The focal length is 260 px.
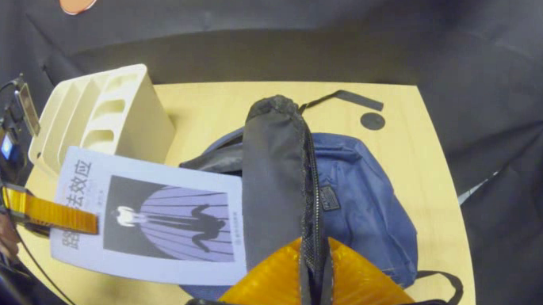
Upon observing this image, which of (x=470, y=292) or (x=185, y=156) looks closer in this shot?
(x=470, y=292)

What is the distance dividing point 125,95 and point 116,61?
1.226ft

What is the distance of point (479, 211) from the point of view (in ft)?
2.327

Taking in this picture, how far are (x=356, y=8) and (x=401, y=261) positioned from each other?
51.8 centimetres

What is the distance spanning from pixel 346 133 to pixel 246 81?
339 mm

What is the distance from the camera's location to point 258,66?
0.637 m

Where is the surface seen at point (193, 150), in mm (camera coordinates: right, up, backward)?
(-178, 5, -571)

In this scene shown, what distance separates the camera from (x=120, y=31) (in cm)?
59.0

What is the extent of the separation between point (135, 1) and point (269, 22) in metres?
0.394

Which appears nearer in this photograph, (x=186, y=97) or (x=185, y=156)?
(x=185, y=156)

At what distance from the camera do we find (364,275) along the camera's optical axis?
0.096 m

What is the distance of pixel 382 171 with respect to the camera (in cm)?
40.0

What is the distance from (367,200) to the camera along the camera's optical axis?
14.50 inches

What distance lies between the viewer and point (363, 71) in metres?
0.587

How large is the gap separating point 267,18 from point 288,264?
1.809 feet

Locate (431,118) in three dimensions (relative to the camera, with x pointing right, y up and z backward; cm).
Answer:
(44.2, 11.1, -62.4)

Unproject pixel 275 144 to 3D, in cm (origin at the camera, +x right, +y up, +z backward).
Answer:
(0.3, 0.7, -19.0)

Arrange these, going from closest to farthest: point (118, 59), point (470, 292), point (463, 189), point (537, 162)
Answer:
point (470, 292)
point (537, 162)
point (118, 59)
point (463, 189)

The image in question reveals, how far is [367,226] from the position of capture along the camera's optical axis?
13.16 inches

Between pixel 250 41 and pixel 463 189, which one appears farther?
pixel 463 189

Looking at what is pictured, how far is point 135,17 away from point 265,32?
388mm

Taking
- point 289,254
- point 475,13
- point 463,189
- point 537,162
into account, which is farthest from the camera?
point 463,189

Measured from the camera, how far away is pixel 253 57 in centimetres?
61.1
